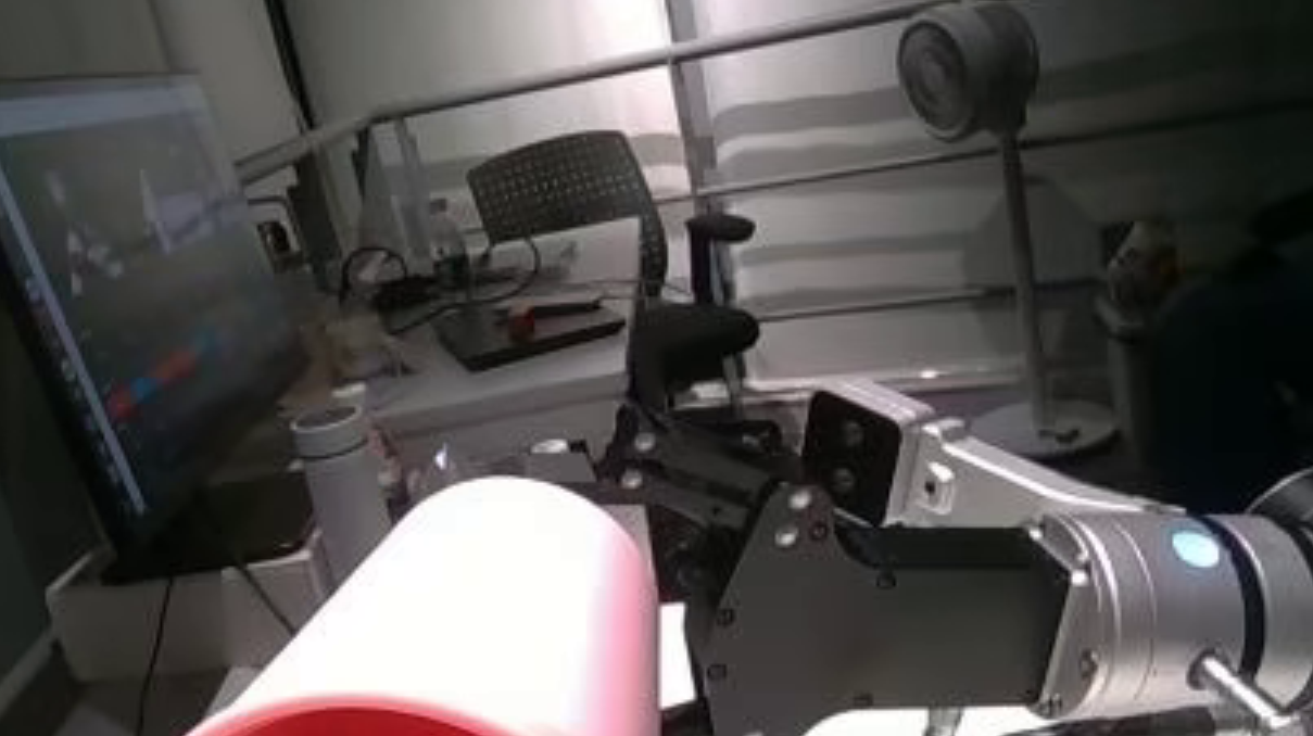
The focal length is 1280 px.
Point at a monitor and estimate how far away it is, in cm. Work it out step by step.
Location: (105, 200)
Edges: (53, 81), (218, 461)
Span in the image = √((218 - 53)² + (461 - 81)²) = 414 px
True span ≈ 35.4 cm
Depth = focal length · true span / span in the image = 1280 · 35.4 / 414 = 109.4 cm
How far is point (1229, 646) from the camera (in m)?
0.33
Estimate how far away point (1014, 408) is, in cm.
291.4
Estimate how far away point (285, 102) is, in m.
3.12
